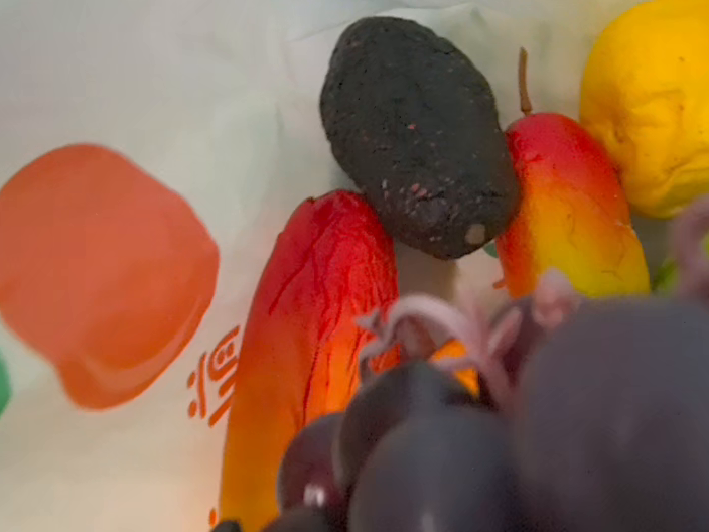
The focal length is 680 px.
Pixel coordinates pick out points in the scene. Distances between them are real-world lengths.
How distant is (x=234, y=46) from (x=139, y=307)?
10.2 centimetres

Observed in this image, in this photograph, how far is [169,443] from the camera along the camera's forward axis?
234 mm

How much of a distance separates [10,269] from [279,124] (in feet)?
0.351

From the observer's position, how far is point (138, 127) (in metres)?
0.261

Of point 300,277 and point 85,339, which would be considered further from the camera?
point 85,339

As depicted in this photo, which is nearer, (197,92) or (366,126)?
(366,126)

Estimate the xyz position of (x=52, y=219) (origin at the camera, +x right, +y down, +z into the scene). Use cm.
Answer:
(-10.9, -1.8, 25.4)

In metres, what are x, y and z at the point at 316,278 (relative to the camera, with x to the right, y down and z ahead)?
(-0.009, 0.002, 0.189)

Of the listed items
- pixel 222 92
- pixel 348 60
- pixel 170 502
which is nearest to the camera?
pixel 348 60

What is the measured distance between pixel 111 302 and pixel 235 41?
10.6 centimetres

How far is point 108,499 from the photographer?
231mm

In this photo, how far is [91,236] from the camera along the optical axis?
251 millimetres

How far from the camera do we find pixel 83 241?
251mm

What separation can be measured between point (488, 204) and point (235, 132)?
114 millimetres

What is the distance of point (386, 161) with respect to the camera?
192 mm

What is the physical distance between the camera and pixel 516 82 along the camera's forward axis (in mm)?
251

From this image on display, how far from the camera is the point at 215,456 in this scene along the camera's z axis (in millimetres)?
232
